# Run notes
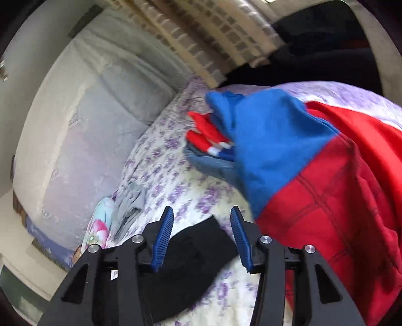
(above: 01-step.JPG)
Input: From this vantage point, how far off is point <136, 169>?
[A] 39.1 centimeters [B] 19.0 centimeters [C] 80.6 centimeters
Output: C
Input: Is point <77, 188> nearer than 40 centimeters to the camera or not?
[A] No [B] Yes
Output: A
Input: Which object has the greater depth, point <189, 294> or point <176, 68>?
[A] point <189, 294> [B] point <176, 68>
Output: B
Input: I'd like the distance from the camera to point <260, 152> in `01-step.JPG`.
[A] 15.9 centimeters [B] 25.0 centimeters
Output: A
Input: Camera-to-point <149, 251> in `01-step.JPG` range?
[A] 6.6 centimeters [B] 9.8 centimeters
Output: A
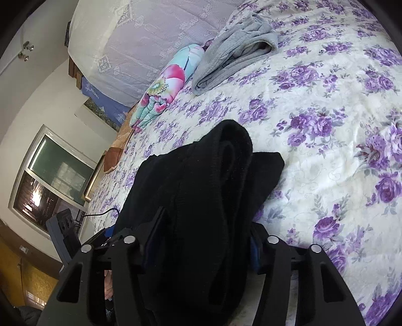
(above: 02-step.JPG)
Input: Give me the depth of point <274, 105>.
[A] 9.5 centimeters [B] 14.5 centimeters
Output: B
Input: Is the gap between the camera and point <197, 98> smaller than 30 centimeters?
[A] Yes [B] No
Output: B
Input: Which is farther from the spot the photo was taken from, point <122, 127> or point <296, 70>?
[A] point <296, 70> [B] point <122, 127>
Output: B
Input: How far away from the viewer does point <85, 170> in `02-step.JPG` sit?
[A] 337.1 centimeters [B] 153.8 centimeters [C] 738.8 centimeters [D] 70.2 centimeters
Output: B
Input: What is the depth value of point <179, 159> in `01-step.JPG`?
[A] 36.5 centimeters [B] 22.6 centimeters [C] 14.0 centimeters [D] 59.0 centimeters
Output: D
